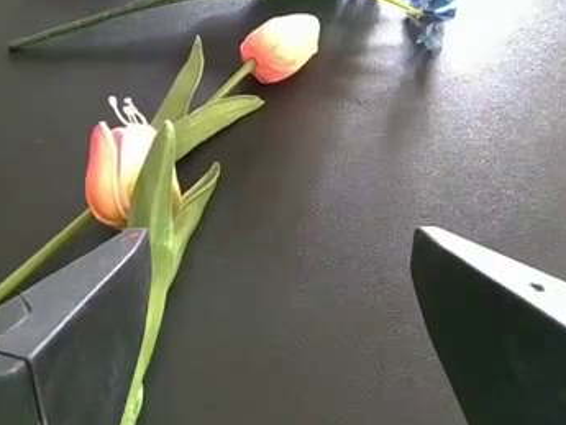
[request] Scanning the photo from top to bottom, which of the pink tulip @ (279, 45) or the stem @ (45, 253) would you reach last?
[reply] the stem
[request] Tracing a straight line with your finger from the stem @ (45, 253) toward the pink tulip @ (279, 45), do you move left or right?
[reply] right
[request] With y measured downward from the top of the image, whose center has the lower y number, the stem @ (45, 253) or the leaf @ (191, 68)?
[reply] the leaf
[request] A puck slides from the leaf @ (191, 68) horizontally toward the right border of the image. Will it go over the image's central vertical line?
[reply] yes
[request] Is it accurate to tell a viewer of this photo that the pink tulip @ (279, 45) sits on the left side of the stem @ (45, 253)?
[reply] no
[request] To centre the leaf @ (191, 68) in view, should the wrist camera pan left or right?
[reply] left
